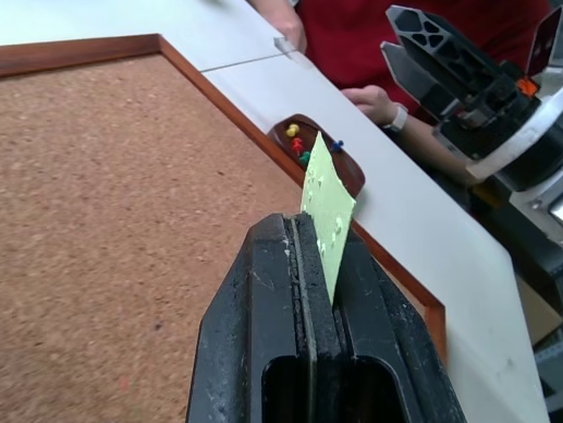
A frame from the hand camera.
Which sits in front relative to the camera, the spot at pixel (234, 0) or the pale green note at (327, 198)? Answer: Comparing the spot at pixel (234, 0) and the pale green note at (327, 198), the smaller distance from the camera belongs to the pale green note at (327, 198).
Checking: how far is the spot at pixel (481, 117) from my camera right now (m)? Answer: The spot at pixel (481, 117) appears at a camera distance of 0.232 m.
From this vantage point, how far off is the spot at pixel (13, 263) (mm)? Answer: The camera is separated from the spot at pixel (13, 263) by 141 mm.
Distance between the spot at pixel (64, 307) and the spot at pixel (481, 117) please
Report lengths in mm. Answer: Going straight from the spot at pixel (64, 307) to the spot at pixel (481, 117) covers 217 mm.
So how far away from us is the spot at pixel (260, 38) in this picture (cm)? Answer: In this image, the depth of the spot at pixel (260, 38) is roughly 50.8 cm.
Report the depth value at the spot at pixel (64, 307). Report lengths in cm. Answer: The range from the camera to the spot at pixel (64, 307) is 14.4 cm.
